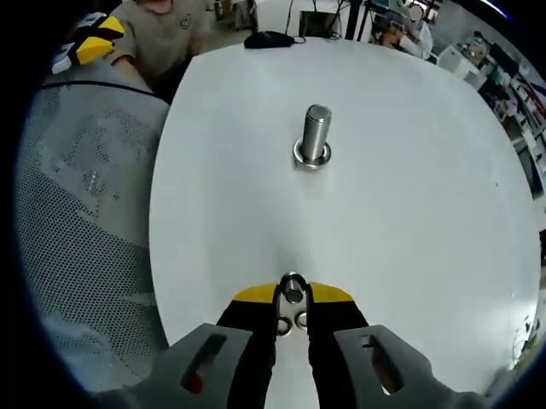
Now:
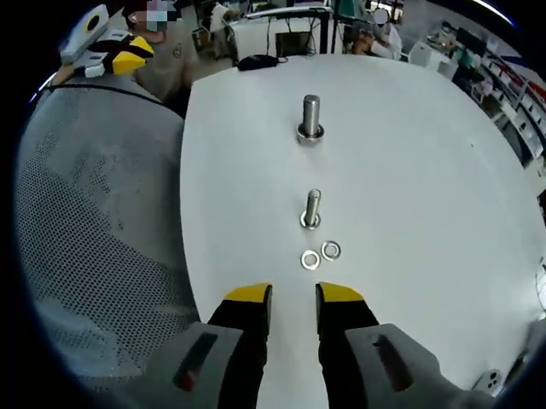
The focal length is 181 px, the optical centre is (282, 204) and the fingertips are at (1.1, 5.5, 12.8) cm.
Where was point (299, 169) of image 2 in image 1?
[293, 199]
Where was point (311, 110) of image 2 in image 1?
[317, 129]
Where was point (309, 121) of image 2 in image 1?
[311, 143]
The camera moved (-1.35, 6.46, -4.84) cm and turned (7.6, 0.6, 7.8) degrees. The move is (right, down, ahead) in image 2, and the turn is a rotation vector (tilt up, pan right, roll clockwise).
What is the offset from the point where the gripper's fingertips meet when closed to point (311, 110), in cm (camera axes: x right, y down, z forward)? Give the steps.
Same point in image 1: (317, 129)
Lens distortion: too large to triangulate
Depth ~ 18.4 cm
Right of the camera ~ 3.3 cm
Down from the camera ~ -10.7 cm
Offset = (right, down, depth) - fingertips = (3.3, -10.7, 18.4) - (1.1, 5.5, 12.8) = (2.2, -16.2, 5.6) cm
Is that point where the fingertips would close? no
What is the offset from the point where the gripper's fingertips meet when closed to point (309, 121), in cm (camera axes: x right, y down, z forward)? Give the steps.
Same point in image 1: (311, 143)
Lens distortion: too large to triangulate
Depth ~ 19.9 cm
Right of the camera ~ 3.1 cm
Down from the camera ~ -9.9 cm
Offset = (right, down, depth) - fingertips = (3.1, -9.9, 19.9) - (1.1, 5.5, 12.8) = (2.0, -15.4, 7.1) cm
Is that point where the fingertips would close? no
